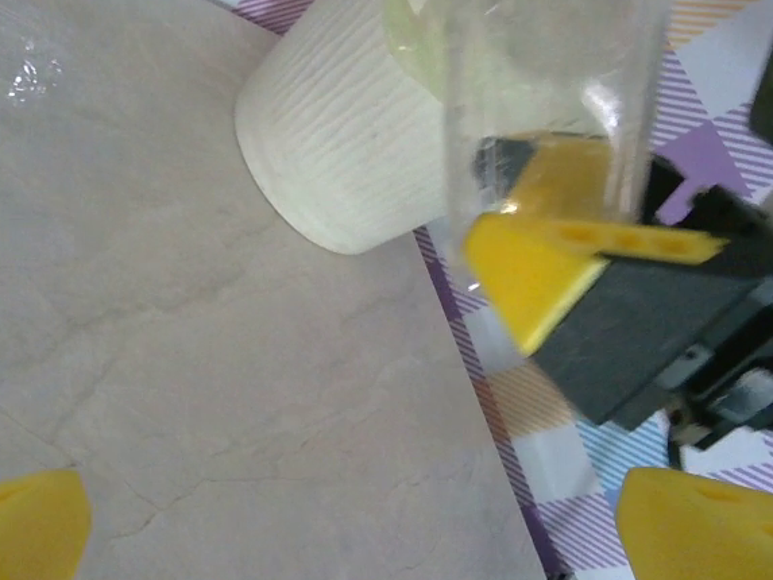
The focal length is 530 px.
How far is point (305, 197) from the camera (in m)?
0.477
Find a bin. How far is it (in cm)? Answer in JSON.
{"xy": [343, 134], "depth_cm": 42.6}
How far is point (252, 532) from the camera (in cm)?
34.9
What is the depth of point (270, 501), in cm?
36.9
